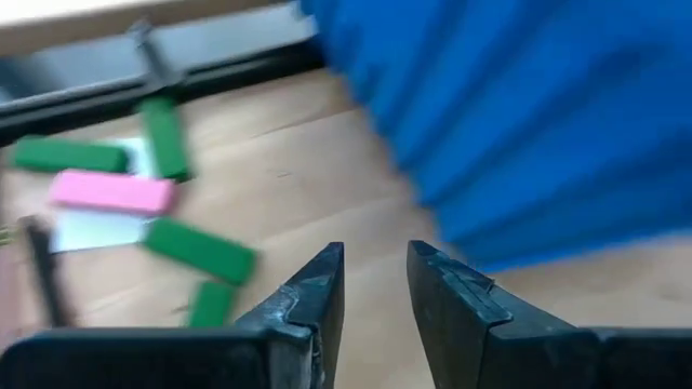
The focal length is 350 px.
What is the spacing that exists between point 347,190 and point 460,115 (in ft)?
0.396

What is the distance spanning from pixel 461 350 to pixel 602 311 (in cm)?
25.2

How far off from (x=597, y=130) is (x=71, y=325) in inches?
11.44

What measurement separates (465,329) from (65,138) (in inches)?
12.73

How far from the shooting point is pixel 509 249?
192mm

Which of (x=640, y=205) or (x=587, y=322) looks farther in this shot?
(x=587, y=322)

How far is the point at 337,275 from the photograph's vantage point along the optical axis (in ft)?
0.270

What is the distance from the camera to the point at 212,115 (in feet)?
0.961

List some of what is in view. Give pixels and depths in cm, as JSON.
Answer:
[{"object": "pink block", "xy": [111, 191], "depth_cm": 24.0}]

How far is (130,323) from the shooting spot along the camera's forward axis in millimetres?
219

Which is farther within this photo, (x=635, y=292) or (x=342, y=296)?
(x=635, y=292)

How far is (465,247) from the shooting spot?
0.235 meters

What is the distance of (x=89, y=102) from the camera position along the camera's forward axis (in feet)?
0.890

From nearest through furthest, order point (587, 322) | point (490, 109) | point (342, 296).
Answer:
1. point (342, 296)
2. point (490, 109)
3. point (587, 322)

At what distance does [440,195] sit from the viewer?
0.743 feet

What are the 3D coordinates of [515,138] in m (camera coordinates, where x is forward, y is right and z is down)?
(0.147, 0.070, -0.025)

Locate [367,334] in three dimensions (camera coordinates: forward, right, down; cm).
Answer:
(23.1, 1.2, 9.0)

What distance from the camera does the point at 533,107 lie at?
0.131 m
